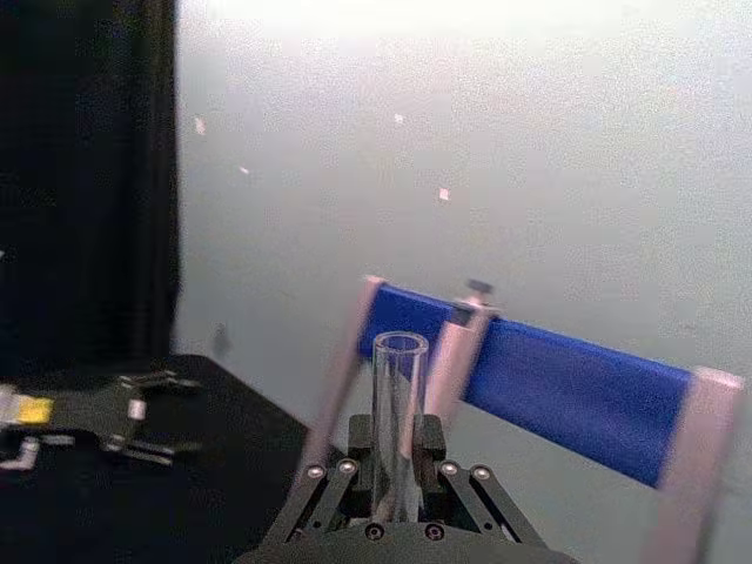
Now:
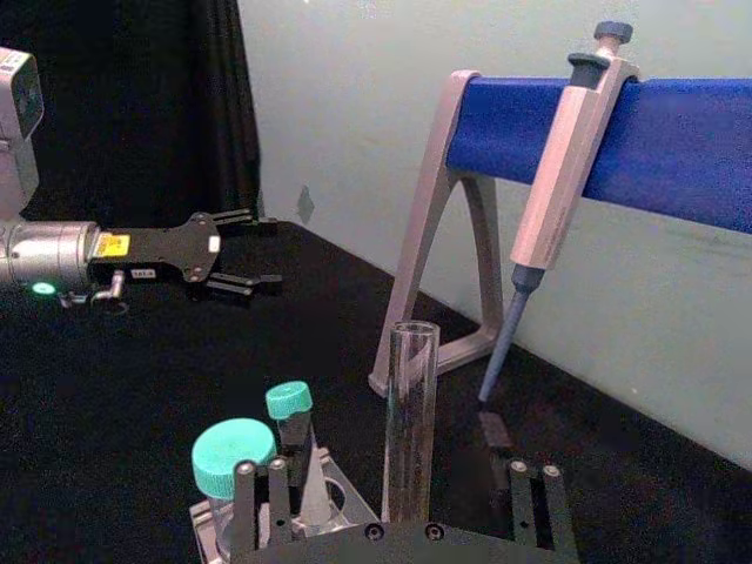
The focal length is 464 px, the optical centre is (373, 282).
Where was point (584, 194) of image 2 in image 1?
[466, 399]
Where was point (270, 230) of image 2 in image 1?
[192, 392]
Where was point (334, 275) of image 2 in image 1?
[246, 421]
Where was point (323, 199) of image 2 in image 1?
[240, 340]
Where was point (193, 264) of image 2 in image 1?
[113, 432]
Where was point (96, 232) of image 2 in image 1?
[16, 395]
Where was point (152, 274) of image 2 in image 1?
[69, 440]
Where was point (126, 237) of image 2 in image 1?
[47, 403]
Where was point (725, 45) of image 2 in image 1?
[560, 283]
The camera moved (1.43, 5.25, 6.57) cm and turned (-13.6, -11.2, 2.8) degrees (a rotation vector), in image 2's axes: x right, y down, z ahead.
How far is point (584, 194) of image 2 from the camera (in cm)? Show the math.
In image 1: (466, 399)
Lens distortion: small
Corrected for the turn = (466, 399) rotated by (13.6, 11.2, -2.8) degrees = (565, 283)
Disparity in y = 283 - 194 = 89 px
Pixels from centre = 283 - 282 = 1 px
Depth = (focal length × move down - pixels from centre × move ahead) / disparity = (464 × 5.25 - 1 × 6.57) / 89 = (2436 - 6.57) / 89 = 2429.43 / 89 = 27.3 cm
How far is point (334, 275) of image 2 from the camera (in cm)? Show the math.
In image 1: (246, 421)
Lens distortion: small
Corrected for the turn = (246, 421) rotated by (13.6, 11.2, -2.8) degrees = (347, 308)
Disparity in y = 308 - 275 = 33 px
Pixels from centre = 308 - 282 = 26 px
Depth = (focal length × move down - pixels from centre × move ahead) / disparity = (464 × 5.25 - 26 × 6.57) / 33 = (2436 - 170.82) / 33 = 2265.18 / 33 = 68.6 cm
